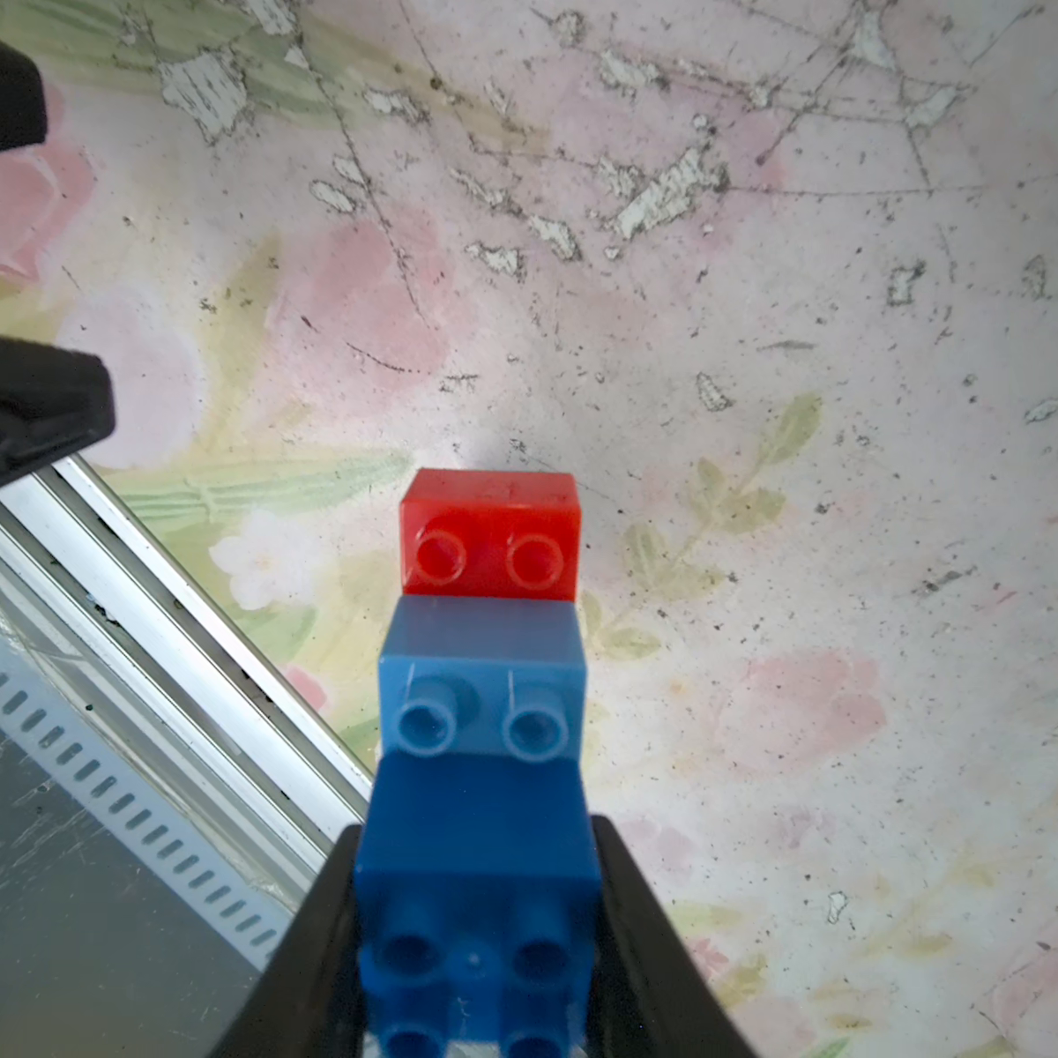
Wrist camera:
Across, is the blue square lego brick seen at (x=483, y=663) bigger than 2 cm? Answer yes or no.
Yes
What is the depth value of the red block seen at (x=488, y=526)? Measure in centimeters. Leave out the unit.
10.4
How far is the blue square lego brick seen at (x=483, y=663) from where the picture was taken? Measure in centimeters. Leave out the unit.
8.9
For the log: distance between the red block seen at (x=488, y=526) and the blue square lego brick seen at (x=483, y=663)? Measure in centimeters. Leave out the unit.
2.4
